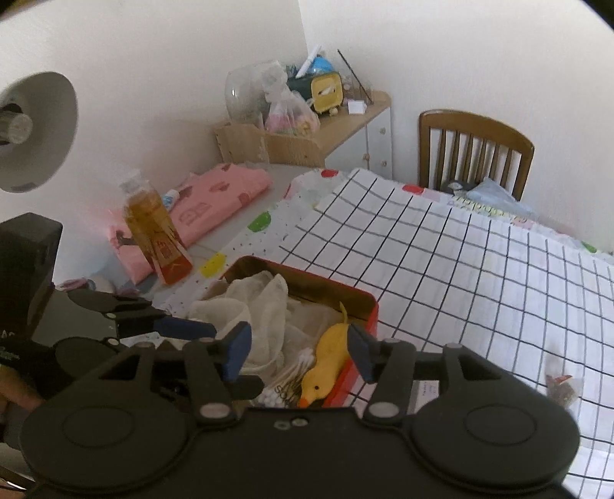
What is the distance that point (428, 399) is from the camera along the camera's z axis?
225mm

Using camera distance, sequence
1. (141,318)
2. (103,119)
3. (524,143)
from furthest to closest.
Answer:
(524,143) → (103,119) → (141,318)

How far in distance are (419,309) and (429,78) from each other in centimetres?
95.6

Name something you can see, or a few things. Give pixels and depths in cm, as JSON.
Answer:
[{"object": "rubber duck", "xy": [326, 366], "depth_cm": 23.3}]

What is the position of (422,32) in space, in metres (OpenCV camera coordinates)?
(0.441, -0.824, 0.706)

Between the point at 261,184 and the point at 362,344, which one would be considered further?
the point at 261,184

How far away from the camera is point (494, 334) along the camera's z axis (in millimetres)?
275

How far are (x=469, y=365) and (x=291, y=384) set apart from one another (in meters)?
0.182

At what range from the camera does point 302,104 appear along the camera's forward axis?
70.0 centimetres

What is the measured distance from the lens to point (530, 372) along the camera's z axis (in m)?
0.227

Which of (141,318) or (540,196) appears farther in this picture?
(540,196)

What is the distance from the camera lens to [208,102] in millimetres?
701

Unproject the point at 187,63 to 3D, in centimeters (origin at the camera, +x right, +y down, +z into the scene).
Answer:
(-30.5, -53.6, 59.2)

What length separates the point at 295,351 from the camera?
26.8cm

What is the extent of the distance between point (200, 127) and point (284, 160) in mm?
282

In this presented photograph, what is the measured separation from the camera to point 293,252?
0.431m

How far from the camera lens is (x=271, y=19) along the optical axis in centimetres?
75.6

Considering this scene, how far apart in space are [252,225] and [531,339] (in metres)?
0.470
